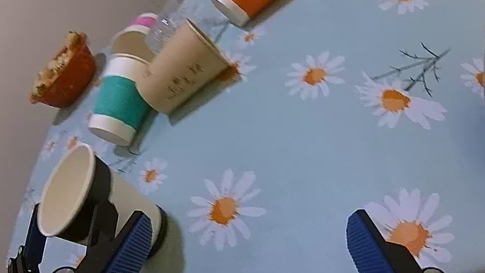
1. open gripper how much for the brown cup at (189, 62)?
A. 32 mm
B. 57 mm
B
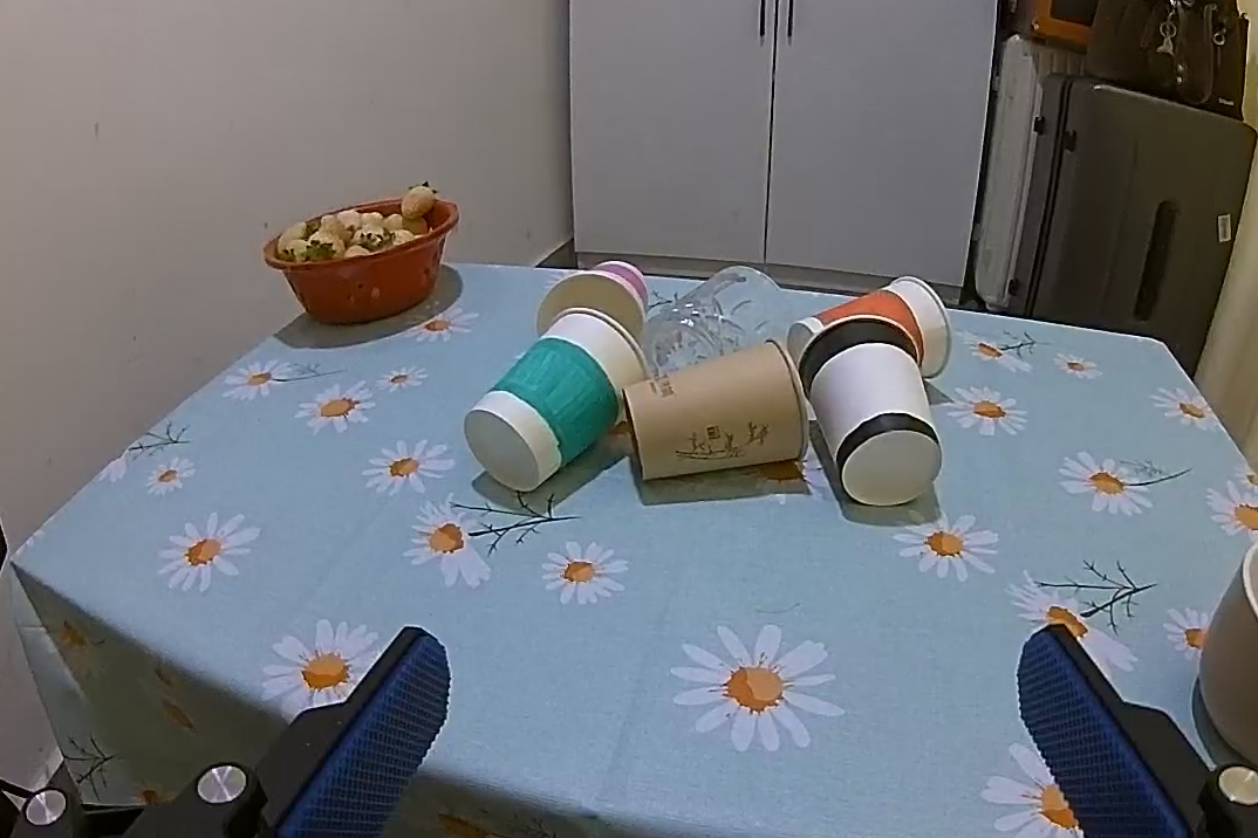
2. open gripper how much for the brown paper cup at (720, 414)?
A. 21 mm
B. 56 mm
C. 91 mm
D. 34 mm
B
